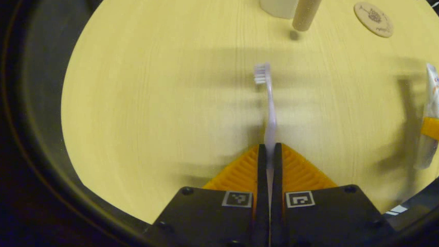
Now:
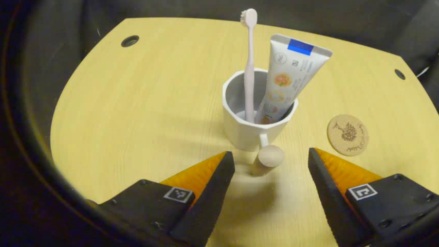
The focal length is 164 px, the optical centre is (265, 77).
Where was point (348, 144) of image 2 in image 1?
[376, 24]
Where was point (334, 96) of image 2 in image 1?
out of view
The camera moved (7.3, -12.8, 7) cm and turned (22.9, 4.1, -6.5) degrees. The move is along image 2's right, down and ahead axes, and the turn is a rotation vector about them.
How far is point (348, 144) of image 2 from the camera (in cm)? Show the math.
Same point in image 1: (376, 24)
Lens distortion: too large to triangulate
Depth ≈ 27.2 cm
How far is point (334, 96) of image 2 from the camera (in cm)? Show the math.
Same point in image 1: out of view, so can't triangulate
Depth ≈ 36.4 cm
